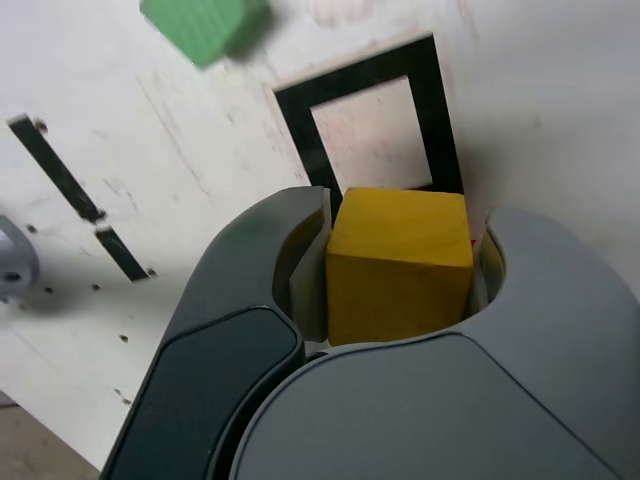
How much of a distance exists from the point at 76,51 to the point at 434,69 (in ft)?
0.712

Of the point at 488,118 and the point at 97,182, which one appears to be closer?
the point at 488,118

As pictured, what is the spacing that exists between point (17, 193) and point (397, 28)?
0.306 m

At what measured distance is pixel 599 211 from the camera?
0.258 m

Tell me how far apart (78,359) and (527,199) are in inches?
18.02

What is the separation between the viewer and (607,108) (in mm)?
221

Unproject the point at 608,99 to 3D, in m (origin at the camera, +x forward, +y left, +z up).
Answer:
(0.218, -0.165, 0.080)

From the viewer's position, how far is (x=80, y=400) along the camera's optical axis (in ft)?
1.522

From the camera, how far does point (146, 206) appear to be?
29.7 cm

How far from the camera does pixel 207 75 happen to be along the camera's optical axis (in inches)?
9.37

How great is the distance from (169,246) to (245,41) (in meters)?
0.171

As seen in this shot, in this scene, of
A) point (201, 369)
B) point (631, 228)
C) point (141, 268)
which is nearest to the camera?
point (201, 369)

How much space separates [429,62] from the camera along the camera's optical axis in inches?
8.62

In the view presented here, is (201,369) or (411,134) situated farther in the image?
(411,134)

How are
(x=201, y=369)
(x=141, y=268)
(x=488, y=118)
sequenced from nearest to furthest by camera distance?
(x=201, y=369), (x=488, y=118), (x=141, y=268)

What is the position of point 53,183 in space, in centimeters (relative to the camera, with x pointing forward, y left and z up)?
(29.6, 20.1, 4.4)

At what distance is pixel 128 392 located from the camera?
0.441m

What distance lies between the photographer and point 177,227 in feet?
1.001

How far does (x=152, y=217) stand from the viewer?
303mm

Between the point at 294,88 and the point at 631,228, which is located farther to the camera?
the point at 631,228

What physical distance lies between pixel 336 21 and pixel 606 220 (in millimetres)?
219

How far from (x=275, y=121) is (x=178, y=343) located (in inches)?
7.94

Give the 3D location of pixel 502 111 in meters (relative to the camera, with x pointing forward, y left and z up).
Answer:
(0.229, -0.110, 0.076)
